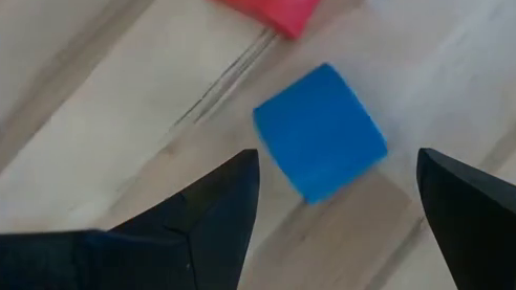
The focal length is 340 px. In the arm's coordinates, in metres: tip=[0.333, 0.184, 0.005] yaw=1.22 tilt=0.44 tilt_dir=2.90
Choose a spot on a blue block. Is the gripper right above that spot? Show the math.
Blue block: pixel (318, 130)
Going straight down, the gripper lands at: (342, 162)
Offset right in the image ~ -0.008 m
Offset up in the image ~ 0.011 m
Image right, in the arm's axes = (cos(yaw), sin(yaw)) = (cos(1.22), sin(1.22)) = (0.344, 0.939)
Image up, in the arm's axes = (-sin(yaw), cos(yaw)) = (-0.939, 0.344)
Move = offset right * image right + offset up * image up = -0.008 * (0.344, 0.939) + 0.011 * (-0.939, 0.344) = (-0.013, -0.004) m
Target = tip + move = (0.333, 0.184) + (-0.013, -0.004) = (0.320, 0.180) m
Distance to move = sqrt((-0.013)**2 + (-0.004)**2) = 0.014 m
Lined up (within 0.02 m)? 0.014 < 0.02, so yes
